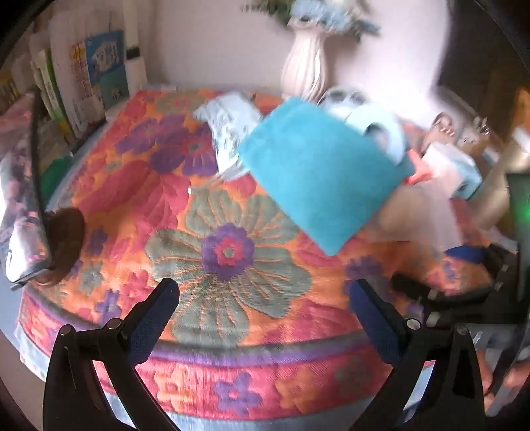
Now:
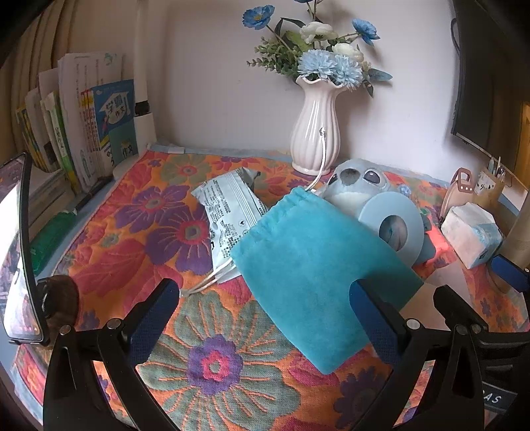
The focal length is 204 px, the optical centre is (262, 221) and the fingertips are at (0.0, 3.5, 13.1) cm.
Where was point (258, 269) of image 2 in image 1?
[264, 160]
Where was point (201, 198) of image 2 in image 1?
[202, 115]
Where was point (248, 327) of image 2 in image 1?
[256, 214]
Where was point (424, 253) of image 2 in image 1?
[405, 166]
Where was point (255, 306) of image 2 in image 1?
[261, 198]
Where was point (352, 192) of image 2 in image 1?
[340, 106]
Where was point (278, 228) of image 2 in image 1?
[279, 128]
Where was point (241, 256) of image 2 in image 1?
[247, 151]
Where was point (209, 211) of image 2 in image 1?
[212, 123]
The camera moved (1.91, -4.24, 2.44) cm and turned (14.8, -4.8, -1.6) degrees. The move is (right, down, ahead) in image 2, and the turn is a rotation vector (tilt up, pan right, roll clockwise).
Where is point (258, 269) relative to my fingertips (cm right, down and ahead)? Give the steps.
Same point in image 1: (264, 160)
Lens distortion: small
With the camera's turn undone = (264, 160) rotated by (-14.8, 4.8, 1.6) degrees = (282, 215)
Parallax in y = 215 - 269 = -54 px
Pixels from centre = 215 - 221 = -6 px
Depth = (focal length * move down - pixels from centre * move ahead) / parallax = (204 * (-4.24) - (-6) * 2.44) / (-54) = (-864.96 - (-14.64)) / (-54) = -850.32 / (-54) = 15.7 cm
Right of the camera = (x - centre x) * depth / focal length = (258 - 262) * 15.7 / 204 = -0.3 cm
Down from the camera = (y - centre y) * depth / focal length = (269 - 221) * 15.7 / 204 = 3.7 cm
Offset = (right, down, depth) - fingertips = (-0.3, 3.7, 15.7) - (0.0, 3.5, 13.1) = (-0.3, 0.2, 2.6) cm
Between the fingers? no
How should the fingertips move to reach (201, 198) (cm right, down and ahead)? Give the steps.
Same point in image 1: (202, 115)
Lens distortion: too large to triangulate
Depth ≈ 21.4 cm
Right of the camera ≈ -6.7 cm
Down from the camera ≈ -2.5 cm
Offset = (right, down, depth) - fingertips = (-6.7, -2.5, 21.4) - (0.0, 3.5, 13.1) = (-6.7, -6.0, 8.3) cm
Between the fingers? no
